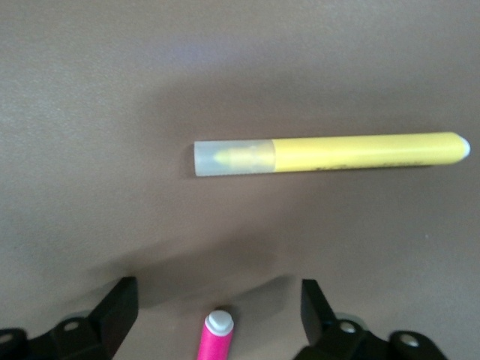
Q1. What's the left-right separation from the fingertips to the yellow pen near (x=309, y=154)?
1. 4.1cm right 2. 4.1cm left
A1. 1

Q2. Work out how the tool tip must move in its own frame to touch the magenta-pink pen near (x=217, y=331). Measure in centimeters.
A2. 0.2cm left, 1.5cm down and 1.8cm back

Q3. What's the camera's distance to the yellow pen near (x=309, y=154)?
1. 13.0cm 2. 21.6cm
A3. 1

Q4. Going by the picture from the wrist, should the gripper shift up or shift down to point at the yellow pen near (x=309, y=154)?
1. up 2. down
A4. 1

